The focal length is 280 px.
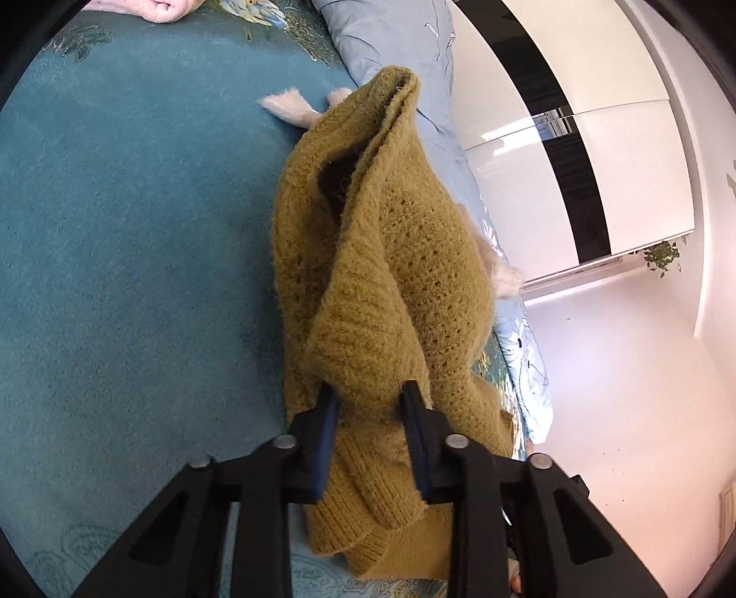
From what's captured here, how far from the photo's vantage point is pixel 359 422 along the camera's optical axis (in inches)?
4.62

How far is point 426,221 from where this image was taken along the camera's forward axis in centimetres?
14.2

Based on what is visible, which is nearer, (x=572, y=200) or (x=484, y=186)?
(x=484, y=186)

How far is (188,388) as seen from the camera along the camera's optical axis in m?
0.111

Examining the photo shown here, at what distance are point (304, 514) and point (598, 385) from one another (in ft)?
9.946

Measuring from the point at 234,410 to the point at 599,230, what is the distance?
4030mm

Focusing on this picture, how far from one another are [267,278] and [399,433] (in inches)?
4.74

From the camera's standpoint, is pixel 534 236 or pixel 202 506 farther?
pixel 534 236

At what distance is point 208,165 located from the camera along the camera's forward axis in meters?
0.145

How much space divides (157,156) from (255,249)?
9.3 cm

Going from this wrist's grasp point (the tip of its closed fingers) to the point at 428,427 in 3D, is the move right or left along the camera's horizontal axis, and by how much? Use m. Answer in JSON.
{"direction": "right", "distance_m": 0.021}

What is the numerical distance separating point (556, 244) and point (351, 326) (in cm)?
202.8

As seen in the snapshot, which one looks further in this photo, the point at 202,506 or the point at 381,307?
the point at 381,307

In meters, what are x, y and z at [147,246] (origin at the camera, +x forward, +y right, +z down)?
(0.106, -0.109, -0.035)

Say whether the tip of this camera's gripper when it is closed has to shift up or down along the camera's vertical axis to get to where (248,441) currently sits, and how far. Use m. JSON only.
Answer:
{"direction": "down", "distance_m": 0.030}

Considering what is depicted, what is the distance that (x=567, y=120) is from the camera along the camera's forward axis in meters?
2.515

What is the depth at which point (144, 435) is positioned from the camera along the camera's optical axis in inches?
3.35

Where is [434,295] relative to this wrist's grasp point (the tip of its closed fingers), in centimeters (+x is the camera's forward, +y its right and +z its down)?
(1.4, 3.5, -4.6)

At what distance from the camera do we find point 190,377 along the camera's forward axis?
0.371 feet

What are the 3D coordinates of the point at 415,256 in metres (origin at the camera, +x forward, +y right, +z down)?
(0.141, 0.025, -0.031)

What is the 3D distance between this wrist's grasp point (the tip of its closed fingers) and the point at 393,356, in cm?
3.2

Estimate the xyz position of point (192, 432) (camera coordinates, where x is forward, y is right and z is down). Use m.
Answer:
(0.105, -0.081, 0.054)

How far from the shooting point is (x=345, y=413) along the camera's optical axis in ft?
0.387

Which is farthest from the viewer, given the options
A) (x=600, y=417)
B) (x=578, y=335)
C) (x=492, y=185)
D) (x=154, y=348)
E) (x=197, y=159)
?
(x=578, y=335)

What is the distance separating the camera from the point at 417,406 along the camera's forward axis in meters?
0.096

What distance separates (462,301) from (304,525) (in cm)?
15.9

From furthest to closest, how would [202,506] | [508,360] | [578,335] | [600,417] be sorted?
[578,335] → [600,417] → [508,360] → [202,506]
